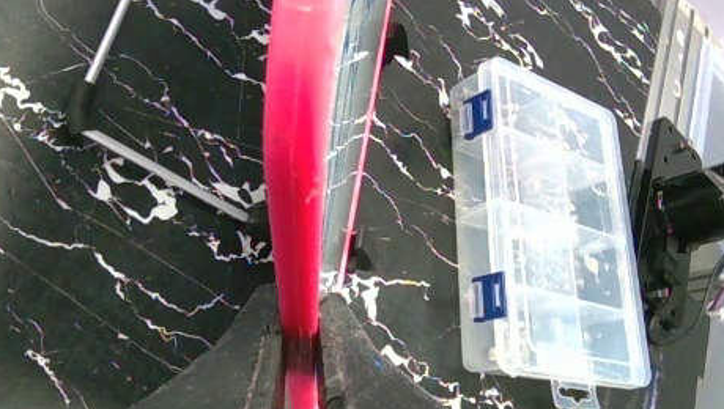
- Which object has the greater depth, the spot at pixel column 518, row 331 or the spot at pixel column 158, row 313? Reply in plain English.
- Looking at the spot at pixel column 518, row 331 and the spot at pixel column 158, row 313, the one further back is the spot at pixel column 518, row 331.
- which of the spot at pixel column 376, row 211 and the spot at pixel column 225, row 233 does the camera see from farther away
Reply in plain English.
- Measured from the camera, the farther of the spot at pixel column 376, row 211 and the spot at pixel column 225, row 233 is the spot at pixel column 376, row 211.
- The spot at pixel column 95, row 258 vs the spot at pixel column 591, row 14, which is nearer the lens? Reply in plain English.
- Between the spot at pixel column 95, row 258 and the spot at pixel column 591, row 14, the one more in the foreground is the spot at pixel column 95, row 258.
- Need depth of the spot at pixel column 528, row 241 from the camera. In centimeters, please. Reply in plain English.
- The range from the camera to the spot at pixel column 528, row 241 is 41.8 centimetres.
